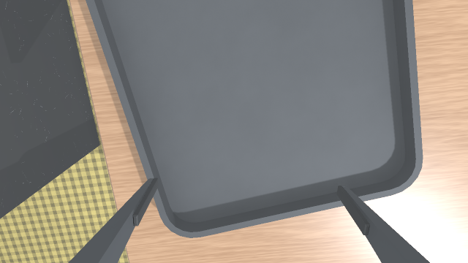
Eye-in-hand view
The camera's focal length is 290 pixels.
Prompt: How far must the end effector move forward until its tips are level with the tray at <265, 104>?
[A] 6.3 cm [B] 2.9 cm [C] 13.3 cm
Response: [C] 13.3 cm

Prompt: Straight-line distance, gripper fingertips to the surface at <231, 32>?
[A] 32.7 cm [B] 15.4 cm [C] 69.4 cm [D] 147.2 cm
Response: [B] 15.4 cm

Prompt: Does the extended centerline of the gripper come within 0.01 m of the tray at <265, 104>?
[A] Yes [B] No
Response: [B] No

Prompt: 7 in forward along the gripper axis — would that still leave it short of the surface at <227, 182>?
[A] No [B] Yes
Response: [A] No

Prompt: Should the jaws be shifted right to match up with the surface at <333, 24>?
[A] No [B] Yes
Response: [B] Yes

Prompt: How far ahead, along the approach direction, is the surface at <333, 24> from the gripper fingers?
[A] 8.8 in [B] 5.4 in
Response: [B] 5.4 in

